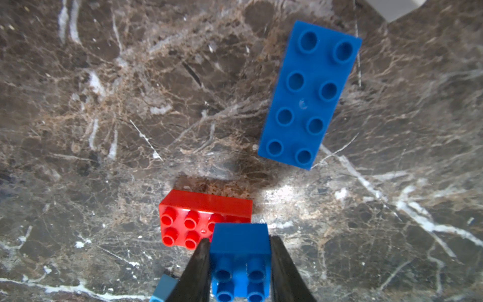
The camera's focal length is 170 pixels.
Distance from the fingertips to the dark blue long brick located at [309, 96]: 8.4 centimetres.
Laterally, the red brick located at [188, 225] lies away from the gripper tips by 3.7 centimetres left.
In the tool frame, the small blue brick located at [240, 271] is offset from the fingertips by 0.1 centimetres left, 0.2 centimetres down and 1.2 centimetres back.
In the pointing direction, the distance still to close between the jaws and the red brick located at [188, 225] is 1.9 centimetres.
